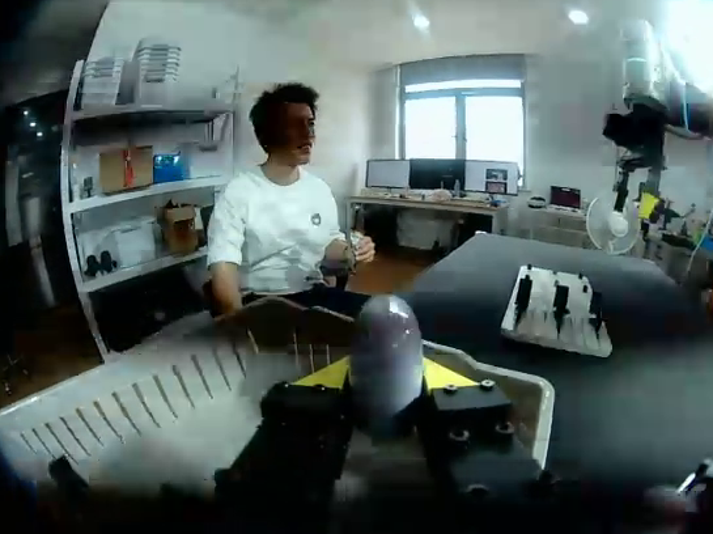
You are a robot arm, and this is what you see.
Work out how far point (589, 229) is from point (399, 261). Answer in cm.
Around 207.7 centimetres.

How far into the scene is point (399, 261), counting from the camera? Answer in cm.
Somewhere near 298.0 centimetres.

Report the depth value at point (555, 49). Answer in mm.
About 1597 millimetres from the camera.

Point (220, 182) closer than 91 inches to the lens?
yes

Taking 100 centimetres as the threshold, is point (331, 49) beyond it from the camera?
yes

